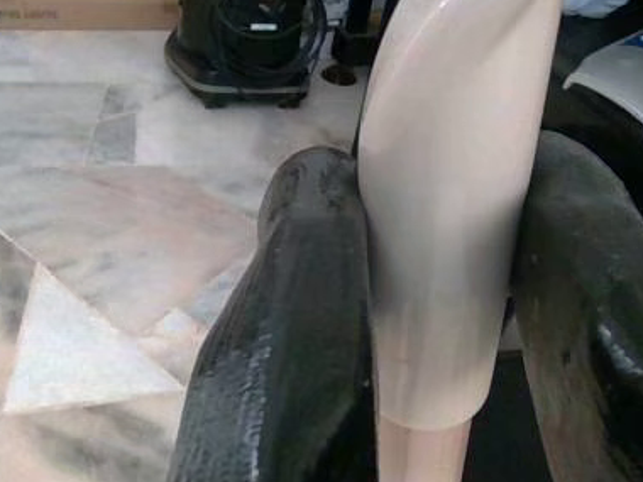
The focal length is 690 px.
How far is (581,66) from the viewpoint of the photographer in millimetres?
778

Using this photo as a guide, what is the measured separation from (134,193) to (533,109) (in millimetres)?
1204

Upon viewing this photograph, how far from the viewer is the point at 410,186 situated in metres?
0.079

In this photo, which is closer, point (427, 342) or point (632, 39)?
point (427, 342)

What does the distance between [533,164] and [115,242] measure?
1.101m

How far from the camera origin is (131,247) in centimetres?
112.4

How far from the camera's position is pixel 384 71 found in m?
0.074

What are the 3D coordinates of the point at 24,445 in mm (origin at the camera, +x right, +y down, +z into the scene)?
(-352, 242, 860)

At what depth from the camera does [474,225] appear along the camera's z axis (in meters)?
0.081

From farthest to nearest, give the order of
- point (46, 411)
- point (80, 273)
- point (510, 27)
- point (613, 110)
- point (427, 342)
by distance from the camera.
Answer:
point (80, 273) → point (46, 411) → point (613, 110) → point (427, 342) → point (510, 27)

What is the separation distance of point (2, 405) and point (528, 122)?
37.10 inches

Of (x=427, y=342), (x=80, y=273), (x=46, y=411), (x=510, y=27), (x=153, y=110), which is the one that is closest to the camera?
(x=510, y=27)

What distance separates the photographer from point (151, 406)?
918 mm

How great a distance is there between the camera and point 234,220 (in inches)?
47.72

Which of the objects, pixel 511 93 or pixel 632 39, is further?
pixel 632 39

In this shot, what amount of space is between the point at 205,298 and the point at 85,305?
0.171 meters

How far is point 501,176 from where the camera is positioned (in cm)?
7.8

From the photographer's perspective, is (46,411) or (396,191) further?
(46,411)

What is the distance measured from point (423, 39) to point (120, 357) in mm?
959

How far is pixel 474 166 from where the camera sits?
0.076 metres

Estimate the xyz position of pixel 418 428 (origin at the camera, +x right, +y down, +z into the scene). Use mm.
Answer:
(16, 29, 110)

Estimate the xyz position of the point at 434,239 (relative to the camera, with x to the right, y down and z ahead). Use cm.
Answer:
(1.4, 0.0, 8.3)

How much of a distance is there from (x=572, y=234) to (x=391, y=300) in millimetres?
28
